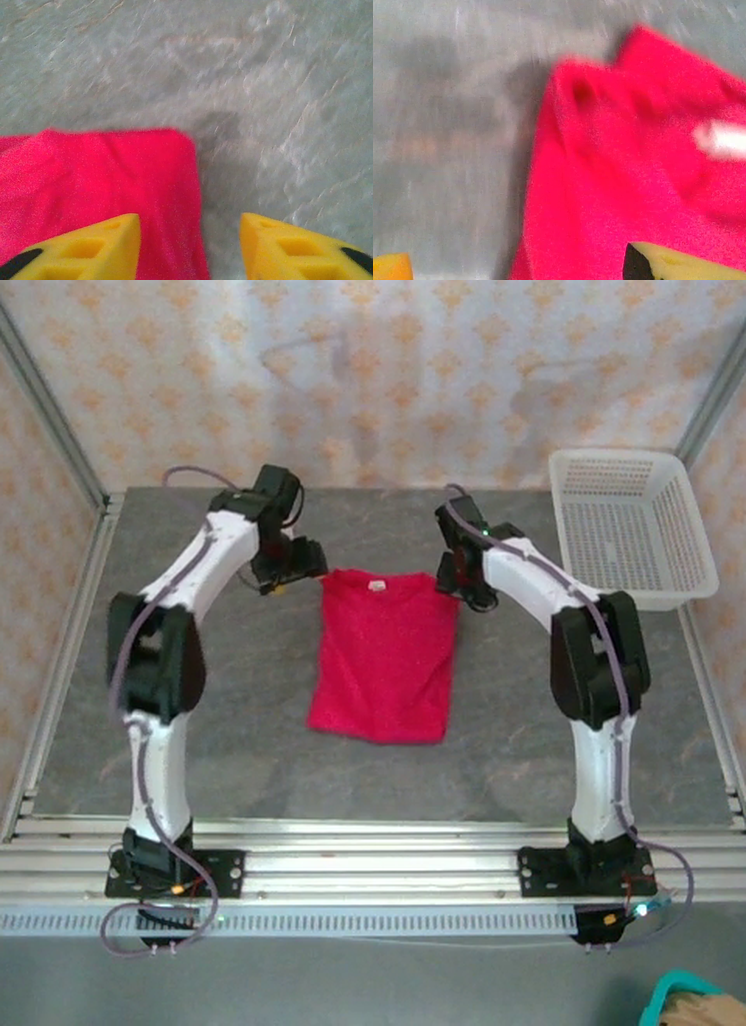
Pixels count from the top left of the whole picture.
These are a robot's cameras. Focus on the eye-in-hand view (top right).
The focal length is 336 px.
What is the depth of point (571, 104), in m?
0.182
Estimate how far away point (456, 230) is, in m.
0.185
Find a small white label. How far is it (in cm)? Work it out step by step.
Position in the image: (726, 140)
Edges: (723, 160), (726, 123)
Span in the image = sqrt((726 - 723)^2 + (160 - 123)^2) = 37 px
True span: about 2.3 cm
Distance from the camera = focal length * true span / span in the image = 336 * 2.3 / 37 = 20.9 cm
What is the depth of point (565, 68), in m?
0.174
